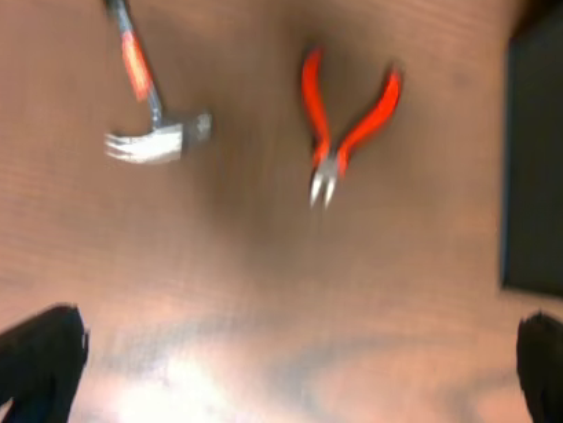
Suppose the small hammer near (158, 146) leans over sideways onto the pliers near (331, 152). Which side of the small hammer near (158, 146) should be propped, right or left, camera's view?
right

If this photo were flipped top-to-bottom, on which side of centre would the small hammer near (158, 146) be: left or right?
left

